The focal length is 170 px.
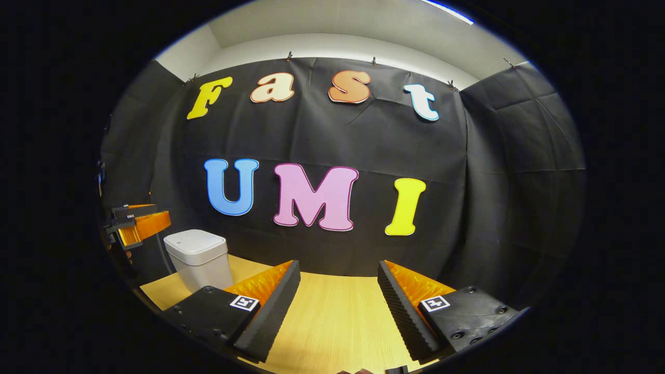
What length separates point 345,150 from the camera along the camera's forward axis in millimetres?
664

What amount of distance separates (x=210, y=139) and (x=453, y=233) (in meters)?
1.381

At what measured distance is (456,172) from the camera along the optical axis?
0.622 meters

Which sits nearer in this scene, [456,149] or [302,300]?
[302,300]

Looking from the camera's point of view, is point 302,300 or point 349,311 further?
point 302,300

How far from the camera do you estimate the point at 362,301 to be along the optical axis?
53.7 cm

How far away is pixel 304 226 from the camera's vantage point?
2.309ft

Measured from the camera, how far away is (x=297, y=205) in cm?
69.0

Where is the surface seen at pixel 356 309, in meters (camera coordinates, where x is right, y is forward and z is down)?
(0.084, 0.483, 0.519)

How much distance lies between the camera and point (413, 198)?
64.3 centimetres

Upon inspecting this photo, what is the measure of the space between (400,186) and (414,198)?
0.280 feet

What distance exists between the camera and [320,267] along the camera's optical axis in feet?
2.449

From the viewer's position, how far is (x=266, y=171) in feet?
2.277

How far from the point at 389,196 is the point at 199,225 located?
1076 millimetres

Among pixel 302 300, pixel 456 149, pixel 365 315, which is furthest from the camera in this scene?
pixel 456 149

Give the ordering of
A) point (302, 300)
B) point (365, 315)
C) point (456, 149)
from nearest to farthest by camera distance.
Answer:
point (365, 315) → point (302, 300) → point (456, 149)

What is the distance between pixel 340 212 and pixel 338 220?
0.039 m

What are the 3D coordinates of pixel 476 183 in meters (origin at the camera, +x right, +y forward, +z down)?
(0.657, 0.561, -0.039)

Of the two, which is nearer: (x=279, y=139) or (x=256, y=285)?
(x=256, y=285)

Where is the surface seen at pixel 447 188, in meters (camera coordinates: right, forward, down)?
(0.511, 0.631, -0.014)

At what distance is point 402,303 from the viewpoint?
0.231ft

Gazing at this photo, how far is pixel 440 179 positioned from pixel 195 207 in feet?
4.318

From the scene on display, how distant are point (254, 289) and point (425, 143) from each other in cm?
77.6
